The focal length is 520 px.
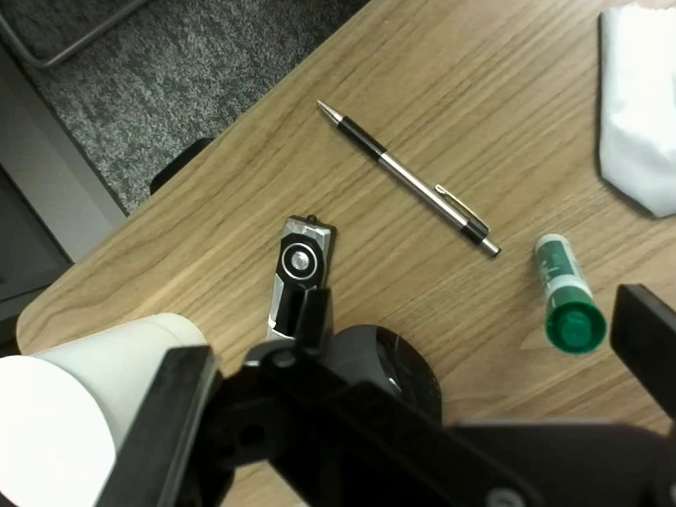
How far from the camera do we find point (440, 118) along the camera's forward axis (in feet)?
0.938

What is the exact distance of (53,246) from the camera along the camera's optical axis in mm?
1345

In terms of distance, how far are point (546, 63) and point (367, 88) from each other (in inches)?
3.84

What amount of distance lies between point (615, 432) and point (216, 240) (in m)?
0.288

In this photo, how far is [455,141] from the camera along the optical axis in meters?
0.286

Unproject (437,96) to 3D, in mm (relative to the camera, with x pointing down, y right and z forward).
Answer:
(-87, 55, 284)

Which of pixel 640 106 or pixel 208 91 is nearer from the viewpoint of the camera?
pixel 640 106

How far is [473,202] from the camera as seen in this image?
0.951ft

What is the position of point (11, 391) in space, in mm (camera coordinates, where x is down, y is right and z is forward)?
(68, -159, 269)

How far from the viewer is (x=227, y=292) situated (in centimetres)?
35.2

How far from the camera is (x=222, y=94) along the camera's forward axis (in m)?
1.135

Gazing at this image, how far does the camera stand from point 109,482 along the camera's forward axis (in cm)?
8.7

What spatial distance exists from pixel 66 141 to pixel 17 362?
1143mm

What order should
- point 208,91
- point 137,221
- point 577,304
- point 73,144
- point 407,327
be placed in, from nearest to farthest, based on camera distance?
point 577,304 → point 407,327 → point 137,221 → point 208,91 → point 73,144

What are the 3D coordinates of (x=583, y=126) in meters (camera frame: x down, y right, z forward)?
(-0.067, 0.129, 0.262)

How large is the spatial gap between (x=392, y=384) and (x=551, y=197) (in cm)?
13.7

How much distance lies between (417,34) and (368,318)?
0.555ft

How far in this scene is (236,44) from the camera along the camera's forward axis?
3.621 feet

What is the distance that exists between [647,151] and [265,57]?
3.167 ft

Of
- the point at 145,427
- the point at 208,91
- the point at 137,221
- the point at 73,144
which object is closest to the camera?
the point at 145,427

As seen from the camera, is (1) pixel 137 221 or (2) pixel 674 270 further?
(1) pixel 137 221

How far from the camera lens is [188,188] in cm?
34.3

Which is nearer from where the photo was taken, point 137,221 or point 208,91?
point 137,221
